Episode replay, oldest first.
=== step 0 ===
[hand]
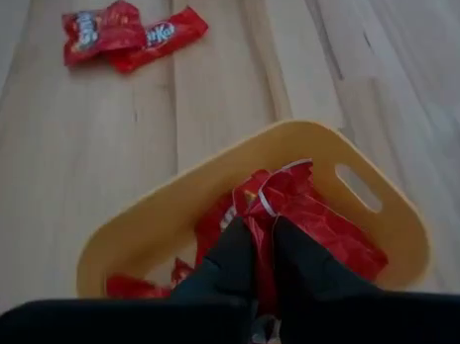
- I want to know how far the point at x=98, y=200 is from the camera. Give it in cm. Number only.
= 21.4
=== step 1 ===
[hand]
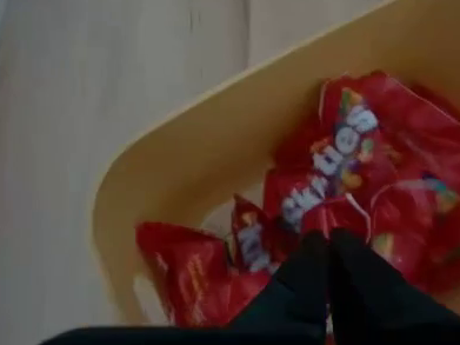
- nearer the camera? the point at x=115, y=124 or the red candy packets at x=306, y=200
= red candy packets at x=306, y=200
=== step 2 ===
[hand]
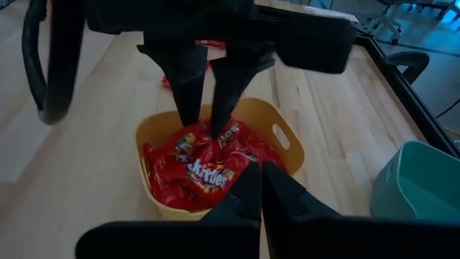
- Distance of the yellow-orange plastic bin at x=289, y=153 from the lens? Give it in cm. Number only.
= 24.6
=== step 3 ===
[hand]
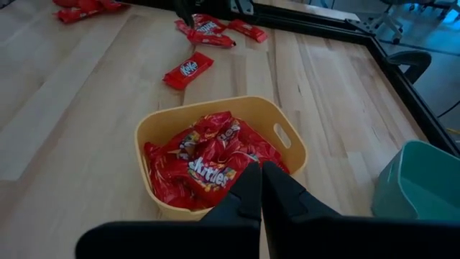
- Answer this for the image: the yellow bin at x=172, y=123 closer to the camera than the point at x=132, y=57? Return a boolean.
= True
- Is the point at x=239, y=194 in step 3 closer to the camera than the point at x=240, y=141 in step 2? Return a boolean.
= True
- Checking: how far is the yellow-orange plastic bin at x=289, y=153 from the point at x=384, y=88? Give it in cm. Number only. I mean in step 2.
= 32.3
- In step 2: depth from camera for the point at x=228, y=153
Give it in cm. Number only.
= 23.8
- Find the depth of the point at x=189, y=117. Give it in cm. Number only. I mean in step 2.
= 20.5
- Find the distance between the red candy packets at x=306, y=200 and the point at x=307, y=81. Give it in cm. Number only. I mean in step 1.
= 4.6
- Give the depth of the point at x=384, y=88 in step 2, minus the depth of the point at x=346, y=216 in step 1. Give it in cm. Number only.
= 31.9
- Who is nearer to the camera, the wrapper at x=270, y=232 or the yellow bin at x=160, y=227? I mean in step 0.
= wrapper
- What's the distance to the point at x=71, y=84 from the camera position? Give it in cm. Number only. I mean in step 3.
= 31.5
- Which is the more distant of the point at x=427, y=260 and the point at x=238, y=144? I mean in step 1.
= point at x=238, y=144
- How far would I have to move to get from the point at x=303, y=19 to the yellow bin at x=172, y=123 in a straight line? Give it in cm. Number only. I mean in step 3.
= 46.3
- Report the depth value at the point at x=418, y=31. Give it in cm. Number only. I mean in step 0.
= 32.4
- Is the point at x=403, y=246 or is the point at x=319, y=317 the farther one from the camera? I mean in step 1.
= point at x=403, y=246
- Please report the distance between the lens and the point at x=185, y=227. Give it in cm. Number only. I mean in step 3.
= 3.6
